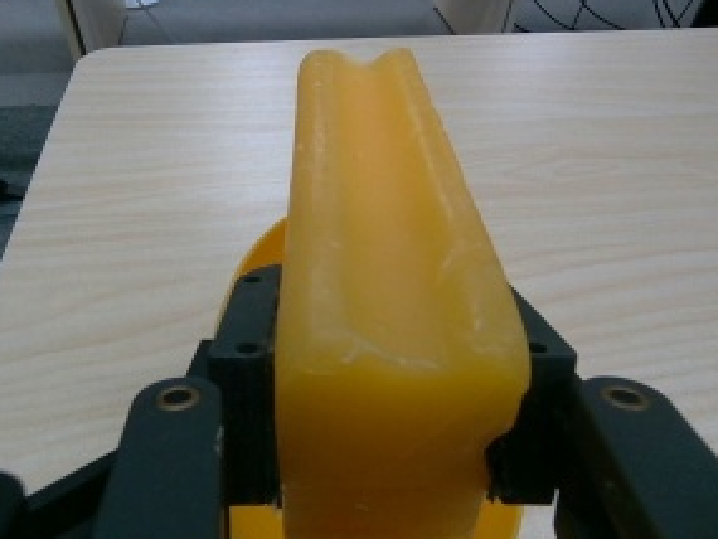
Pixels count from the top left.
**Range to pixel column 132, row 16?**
170.3cm.

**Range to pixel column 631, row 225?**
26.9cm.

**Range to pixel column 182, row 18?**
171.4cm.

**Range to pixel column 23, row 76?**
142.8cm.

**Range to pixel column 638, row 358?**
21.5cm.

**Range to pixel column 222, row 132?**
29.8cm.

